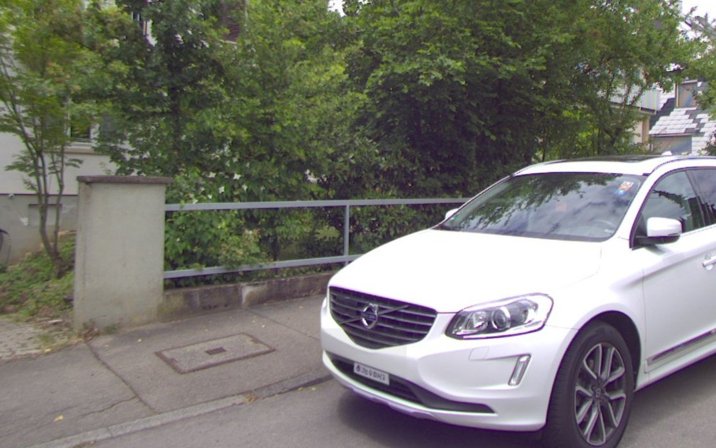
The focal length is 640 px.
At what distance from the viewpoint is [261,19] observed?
7.01 m

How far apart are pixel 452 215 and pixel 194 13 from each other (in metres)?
3.56

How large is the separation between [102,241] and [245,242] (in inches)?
59.4

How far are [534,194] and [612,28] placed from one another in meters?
5.68

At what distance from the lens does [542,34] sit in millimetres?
8363

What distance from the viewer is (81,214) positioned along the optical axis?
5743 millimetres

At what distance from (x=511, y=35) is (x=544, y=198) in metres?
4.41

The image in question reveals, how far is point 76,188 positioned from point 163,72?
9.10m

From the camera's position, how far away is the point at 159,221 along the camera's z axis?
23.0ft

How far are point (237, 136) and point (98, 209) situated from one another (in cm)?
204

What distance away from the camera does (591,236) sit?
3838mm

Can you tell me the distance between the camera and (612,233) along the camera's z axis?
392 centimetres

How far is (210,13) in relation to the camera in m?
6.96

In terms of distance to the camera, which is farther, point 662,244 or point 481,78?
point 481,78

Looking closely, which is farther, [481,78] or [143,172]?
[481,78]

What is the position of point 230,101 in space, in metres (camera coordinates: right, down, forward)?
(-1.53, -1.42, 7.60)

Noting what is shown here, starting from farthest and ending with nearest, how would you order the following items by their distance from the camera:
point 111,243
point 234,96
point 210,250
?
point 234,96 > point 210,250 > point 111,243

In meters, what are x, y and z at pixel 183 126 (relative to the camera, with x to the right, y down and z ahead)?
(-1.95, -1.05, 7.09)

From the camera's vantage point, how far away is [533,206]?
226 inches

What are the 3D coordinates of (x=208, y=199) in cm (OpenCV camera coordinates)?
(-154, -25, 660)

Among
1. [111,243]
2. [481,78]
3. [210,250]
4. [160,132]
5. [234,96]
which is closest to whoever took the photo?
[111,243]

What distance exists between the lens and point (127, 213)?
584cm
